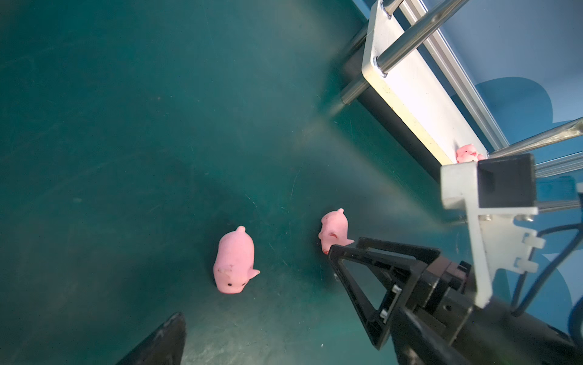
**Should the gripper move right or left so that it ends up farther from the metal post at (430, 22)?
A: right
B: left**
B

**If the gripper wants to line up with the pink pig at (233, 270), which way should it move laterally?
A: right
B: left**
B

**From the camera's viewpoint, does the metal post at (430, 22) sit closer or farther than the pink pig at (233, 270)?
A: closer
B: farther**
B

